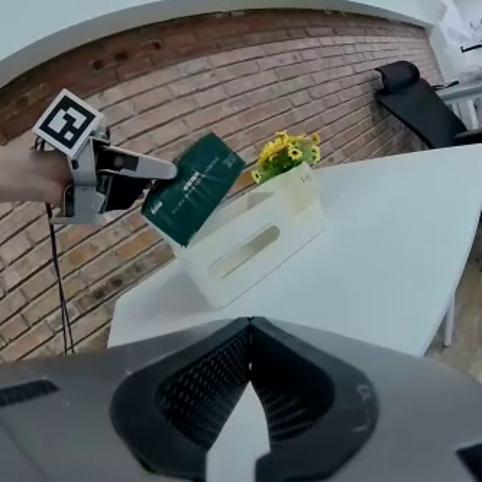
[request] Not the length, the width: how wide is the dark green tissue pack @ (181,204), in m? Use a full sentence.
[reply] The dark green tissue pack @ (181,204) has a width of 0.075 meters.
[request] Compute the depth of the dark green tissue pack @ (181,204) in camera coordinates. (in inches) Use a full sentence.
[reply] Relative to the camera, the dark green tissue pack @ (181,204) sits at a depth of 11.8 inches.
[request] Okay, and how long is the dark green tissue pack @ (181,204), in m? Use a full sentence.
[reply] At full length, the dark green tissue pack @ (181,204) measures close to 0.155 meters.
